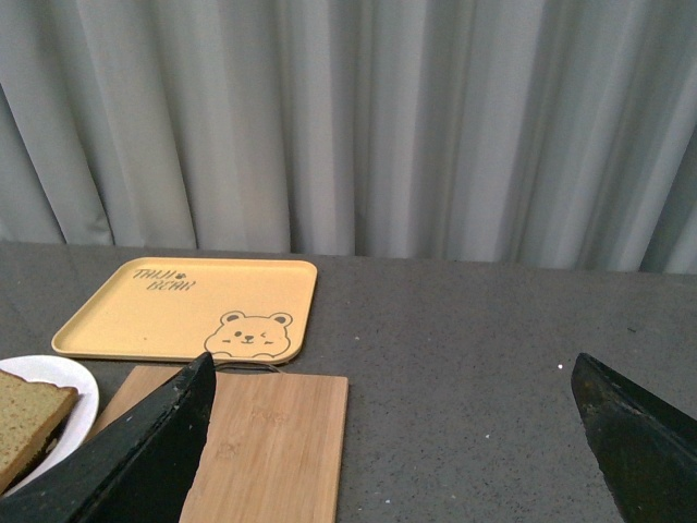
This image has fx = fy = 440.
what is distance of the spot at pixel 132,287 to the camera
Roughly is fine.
65 centimetres
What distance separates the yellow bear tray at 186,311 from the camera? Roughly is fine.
59 centimetres
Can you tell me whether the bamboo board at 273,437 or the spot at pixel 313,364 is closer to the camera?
the bamboo board at 273,437
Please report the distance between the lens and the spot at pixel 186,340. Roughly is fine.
54 centimetres
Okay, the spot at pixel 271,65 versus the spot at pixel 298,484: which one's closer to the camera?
the spot at pixel 298,484
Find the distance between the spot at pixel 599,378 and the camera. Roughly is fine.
9 centimetres
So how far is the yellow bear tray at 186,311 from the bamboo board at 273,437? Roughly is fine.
27 centimetres
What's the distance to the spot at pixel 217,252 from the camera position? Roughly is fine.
74 centimetres
